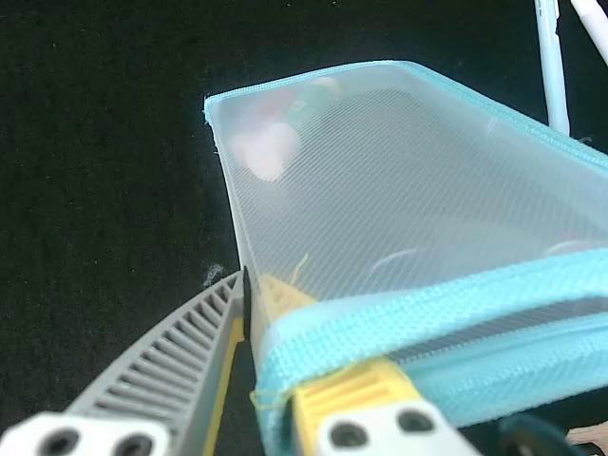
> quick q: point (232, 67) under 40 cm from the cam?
Yes.
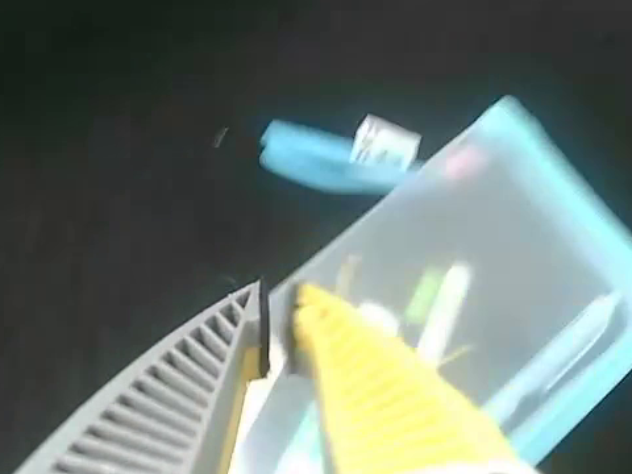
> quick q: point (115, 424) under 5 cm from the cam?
No.
